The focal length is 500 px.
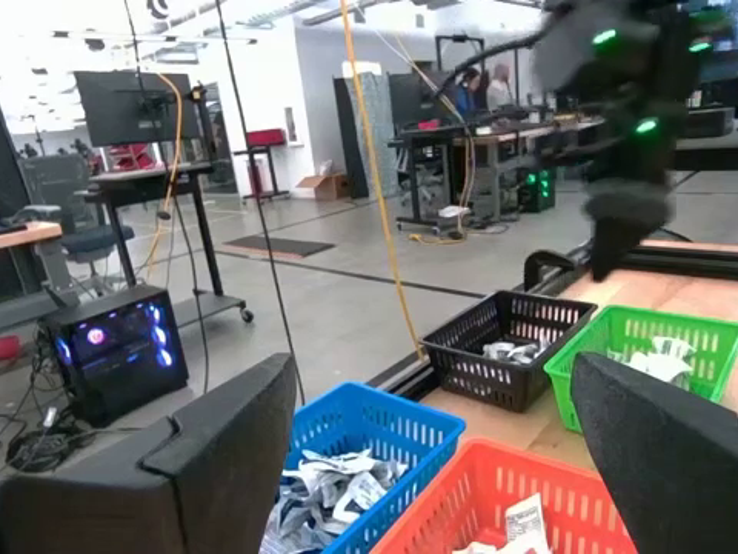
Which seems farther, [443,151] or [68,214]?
[443,151]

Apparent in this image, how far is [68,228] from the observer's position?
2.740 metres

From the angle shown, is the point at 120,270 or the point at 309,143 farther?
the point at 309,143

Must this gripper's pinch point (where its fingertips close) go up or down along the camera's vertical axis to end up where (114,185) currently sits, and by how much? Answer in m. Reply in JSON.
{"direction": "up", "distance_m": 0.487}

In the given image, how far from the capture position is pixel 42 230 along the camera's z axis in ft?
6.692

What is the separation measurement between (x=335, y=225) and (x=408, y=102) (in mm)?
1224

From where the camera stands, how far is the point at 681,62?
34.9 cm

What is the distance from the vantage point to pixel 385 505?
259 millimetres

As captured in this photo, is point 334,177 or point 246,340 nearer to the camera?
point 246,340

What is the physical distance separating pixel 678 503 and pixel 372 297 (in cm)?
274.3

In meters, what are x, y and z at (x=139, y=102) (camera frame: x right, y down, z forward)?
(-0.990, -0.753, 2.173)

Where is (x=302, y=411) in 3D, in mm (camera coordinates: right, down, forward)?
(-46, 94, 347)

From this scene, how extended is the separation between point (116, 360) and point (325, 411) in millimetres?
1901

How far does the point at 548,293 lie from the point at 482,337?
0.166 metres

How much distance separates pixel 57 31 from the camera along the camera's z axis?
4209mm

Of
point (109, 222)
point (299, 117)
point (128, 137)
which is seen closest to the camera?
point (128, 137)

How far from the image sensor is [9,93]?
157.60 inches

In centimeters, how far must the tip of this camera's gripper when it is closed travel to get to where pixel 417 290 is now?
268.3

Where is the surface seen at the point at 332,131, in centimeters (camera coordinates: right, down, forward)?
(-38.4, -155.4, 535.3)

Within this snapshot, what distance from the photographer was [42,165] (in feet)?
9.228

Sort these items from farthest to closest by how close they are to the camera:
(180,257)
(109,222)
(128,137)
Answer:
(180,257) > (109,222) > (128,137)

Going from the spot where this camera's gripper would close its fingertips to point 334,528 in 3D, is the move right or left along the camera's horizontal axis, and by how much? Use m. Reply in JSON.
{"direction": "left", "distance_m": 0.033}

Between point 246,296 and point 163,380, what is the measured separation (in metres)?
1.033

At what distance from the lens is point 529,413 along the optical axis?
400 mm

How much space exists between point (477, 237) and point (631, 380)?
11.816 feet

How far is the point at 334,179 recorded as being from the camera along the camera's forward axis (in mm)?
5300

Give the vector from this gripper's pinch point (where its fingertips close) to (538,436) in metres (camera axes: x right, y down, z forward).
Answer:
(0.115, 0.100, 0.262)
